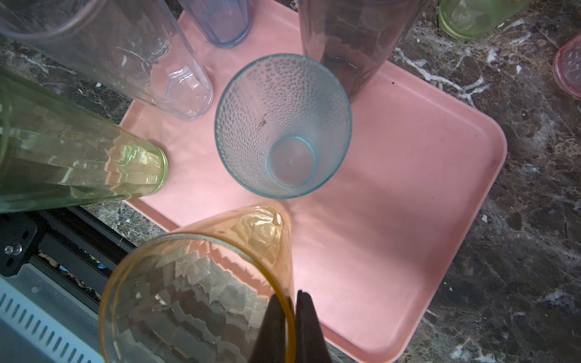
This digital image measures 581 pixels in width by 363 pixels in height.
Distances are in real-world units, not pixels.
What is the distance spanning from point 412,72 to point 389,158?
0.321 ft

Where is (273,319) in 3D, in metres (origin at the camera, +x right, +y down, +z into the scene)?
(-0.005, 0.044, 0.073)

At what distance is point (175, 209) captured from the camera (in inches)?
9.38

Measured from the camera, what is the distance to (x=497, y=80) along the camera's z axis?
0.22 metres

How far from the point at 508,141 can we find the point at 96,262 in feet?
1.61

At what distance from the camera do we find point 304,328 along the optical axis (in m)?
0.07

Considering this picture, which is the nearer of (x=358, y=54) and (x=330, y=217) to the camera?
(x=358, y=54)

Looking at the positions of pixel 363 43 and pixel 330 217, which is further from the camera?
pixel 330 217

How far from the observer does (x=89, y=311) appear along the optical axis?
0.24 meters

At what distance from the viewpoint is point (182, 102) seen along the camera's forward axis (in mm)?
198

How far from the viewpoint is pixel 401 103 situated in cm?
22.6

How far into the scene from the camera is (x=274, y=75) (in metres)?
0.13

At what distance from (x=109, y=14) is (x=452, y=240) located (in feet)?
1.04

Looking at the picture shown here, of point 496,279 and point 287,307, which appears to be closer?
point 287,307

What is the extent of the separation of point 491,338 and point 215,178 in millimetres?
335

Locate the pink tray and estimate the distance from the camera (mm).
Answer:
(408, 188), 221 mm

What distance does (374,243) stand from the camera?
22.1 cm

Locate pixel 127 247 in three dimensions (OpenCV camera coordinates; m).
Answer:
(-0.192, 0.067, 0.245)
